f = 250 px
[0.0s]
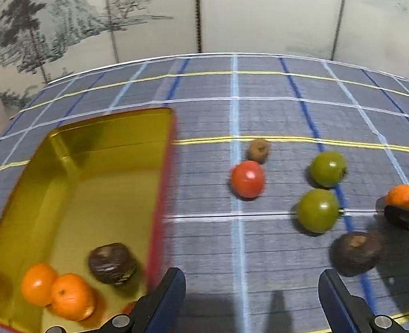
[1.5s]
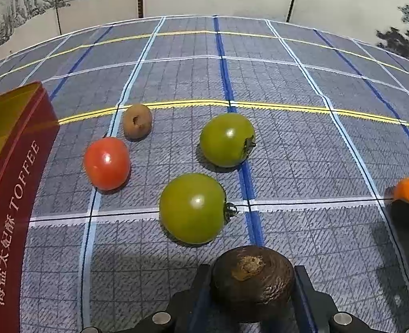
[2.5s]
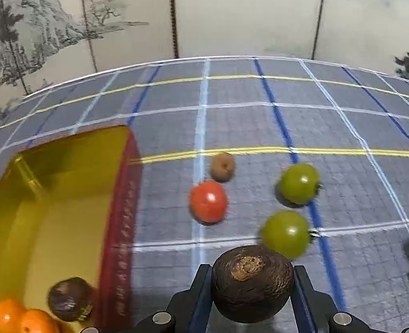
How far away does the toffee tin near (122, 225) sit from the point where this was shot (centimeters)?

~18.0 cm.

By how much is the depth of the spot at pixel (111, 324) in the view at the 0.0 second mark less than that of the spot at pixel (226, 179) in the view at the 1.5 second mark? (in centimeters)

9.7 cm.

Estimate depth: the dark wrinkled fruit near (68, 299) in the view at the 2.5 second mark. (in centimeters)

~13.7 cm.

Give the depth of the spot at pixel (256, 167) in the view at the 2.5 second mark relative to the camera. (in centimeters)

~25.0 cm.

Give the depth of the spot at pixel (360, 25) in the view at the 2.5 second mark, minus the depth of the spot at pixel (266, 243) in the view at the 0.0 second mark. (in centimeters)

45.4 cm.

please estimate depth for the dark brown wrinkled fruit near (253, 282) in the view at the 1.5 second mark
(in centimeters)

~9.5 cm.

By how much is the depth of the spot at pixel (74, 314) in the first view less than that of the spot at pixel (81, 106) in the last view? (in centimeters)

27.9 cm.

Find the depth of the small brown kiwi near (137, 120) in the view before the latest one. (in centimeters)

~17.8 cm.

